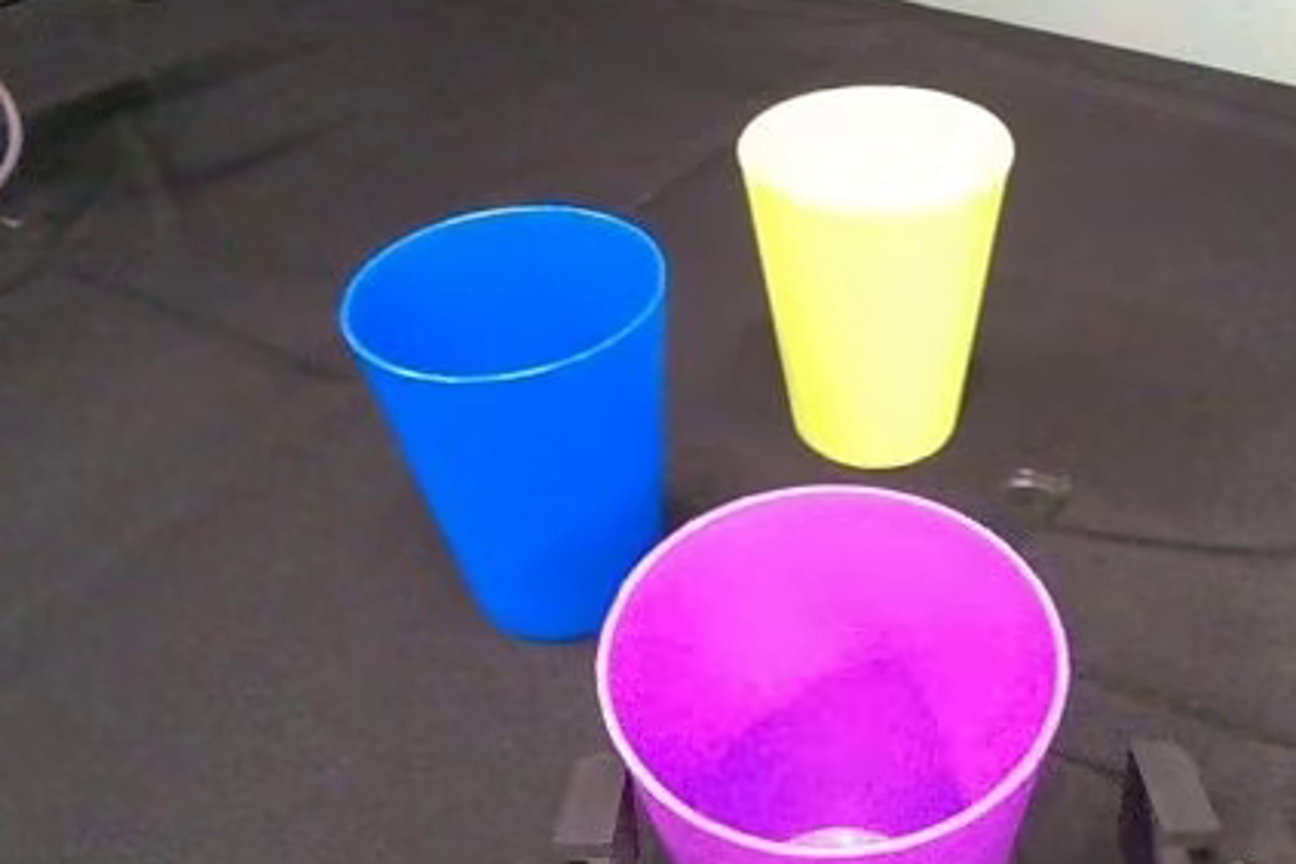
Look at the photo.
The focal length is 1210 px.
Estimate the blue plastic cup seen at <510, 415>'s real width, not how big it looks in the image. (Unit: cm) 5.5
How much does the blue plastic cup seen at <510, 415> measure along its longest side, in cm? 9.4
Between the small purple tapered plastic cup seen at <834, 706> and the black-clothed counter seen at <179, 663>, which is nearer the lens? small purple tapered plastic cup
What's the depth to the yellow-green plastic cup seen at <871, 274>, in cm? 26.8
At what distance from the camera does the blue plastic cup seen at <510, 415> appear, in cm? 21.9
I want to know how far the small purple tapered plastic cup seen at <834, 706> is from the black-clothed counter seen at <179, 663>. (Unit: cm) 15.7
